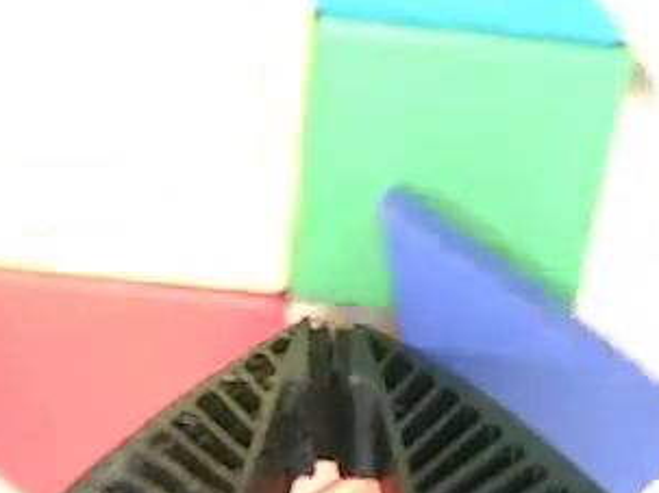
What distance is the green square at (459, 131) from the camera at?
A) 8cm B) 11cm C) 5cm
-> B
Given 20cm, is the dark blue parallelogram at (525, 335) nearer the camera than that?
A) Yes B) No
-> A
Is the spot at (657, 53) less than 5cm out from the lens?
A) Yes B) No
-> B
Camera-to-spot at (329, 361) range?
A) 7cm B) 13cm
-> B
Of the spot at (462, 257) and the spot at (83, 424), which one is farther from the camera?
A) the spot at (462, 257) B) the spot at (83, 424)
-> B
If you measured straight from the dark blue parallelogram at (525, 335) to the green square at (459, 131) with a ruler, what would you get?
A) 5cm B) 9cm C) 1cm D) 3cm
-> D
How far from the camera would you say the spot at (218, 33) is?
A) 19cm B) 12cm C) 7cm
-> B
